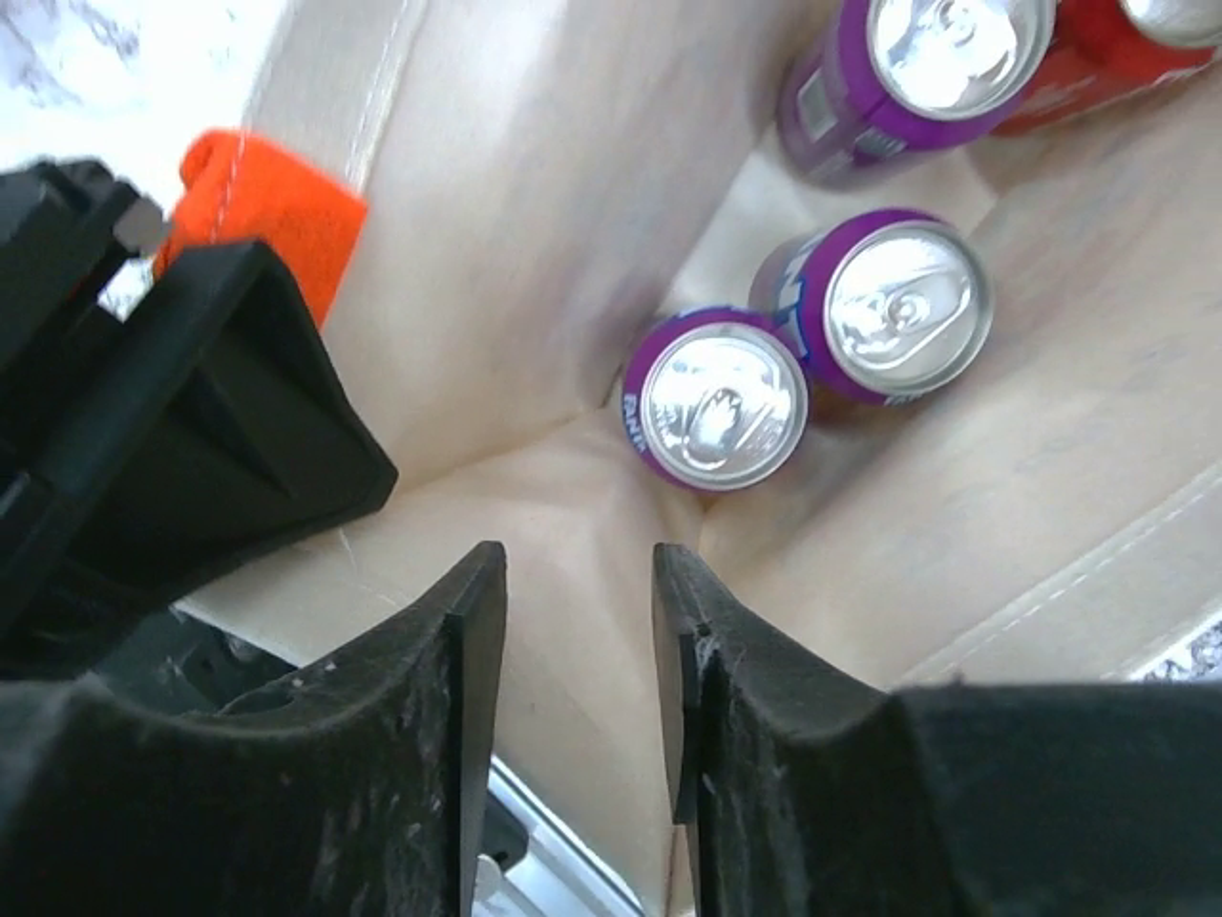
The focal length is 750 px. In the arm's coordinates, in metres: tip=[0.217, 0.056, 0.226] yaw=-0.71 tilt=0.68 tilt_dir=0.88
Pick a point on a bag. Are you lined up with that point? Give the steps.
Bag: pixel (1089, 459)
Going straight down, the gripper lands at: (594, 446)
Error right in the image: about 0.123 m
Error up in the image: about 0.012 m
Image right, in the arm's axes = (cos(yaw), sin(yaw)) = (cos(-0.71), sin(-0.71)) = (0.758, -0.652)
Image up, in the arm's axes = (-sin(yaw), cos(yaw)) = (0.652, 0.758)
Move = error right * image right + error up * image up = 0.123 * (0.758, -0.652) + 0.012 * (0.652, 0.758) = (0.101, -0.071) m
New position = tip + move = (0.217, 0.056) + (0.101, -0.071) = (0.318, -0.015) m
Distance to move = sqrt(0.101^2 + (-0.071)^2) = 0.123 m
Lined up (within 0.02 m)? 0.123 >= 0.02, so no
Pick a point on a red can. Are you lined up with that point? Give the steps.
Red can: pixel (1117, 48)
Going straight down, the gripper lands at: (594, 446)
Error right in the image: about 0.165 m
Error up in the image: about 0.129 m
Image right, in the arm's axes = (cos(yaw), sin(yaw)) = (cos(-0.71), sin(-0.71)) = (0.758, -0.652)
Image up, in the arm's axes = (-sin(yaw), cos(yaw)) = (0.652, 0.758)
Move = error right * image right + error up * image up = 0.165 * (0.758, -0.652) + 0.129 * (0.652, 0.758) = (0.209, -0.010) m
New position = tip + move = (0.217, 0.056) + (0.209, -0.010) = (0.426, 0.046) m
Distance to move = sqrt(0.209^2 + (-0.010)^2) = 0.209 m
Lined up (within 0.02 m)? 0.209 >= 0.02, so no
